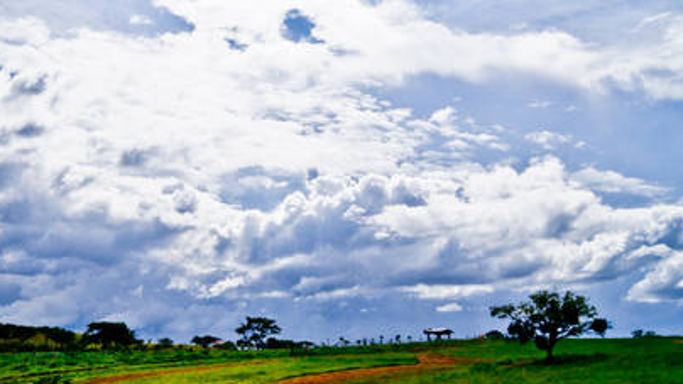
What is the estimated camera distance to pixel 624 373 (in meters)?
36.9

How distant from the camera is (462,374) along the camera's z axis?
48.9m

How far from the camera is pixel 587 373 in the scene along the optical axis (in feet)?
131

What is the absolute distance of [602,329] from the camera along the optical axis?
69.3 meters

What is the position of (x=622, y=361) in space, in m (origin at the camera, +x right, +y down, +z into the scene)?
(21.55, 13.19, 46.93)

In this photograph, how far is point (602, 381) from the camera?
33.1m

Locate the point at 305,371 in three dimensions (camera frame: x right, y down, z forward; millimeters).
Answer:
(-4723, 22695, 72001)

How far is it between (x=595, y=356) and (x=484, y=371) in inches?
513

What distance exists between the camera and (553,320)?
60806mm

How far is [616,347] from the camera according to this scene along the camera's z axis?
77.9 metres

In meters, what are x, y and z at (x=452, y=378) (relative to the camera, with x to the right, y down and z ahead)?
(8.49, 14.57, 45.75)

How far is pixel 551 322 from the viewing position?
6094cm

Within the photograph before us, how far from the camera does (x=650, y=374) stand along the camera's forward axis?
34.2 metres
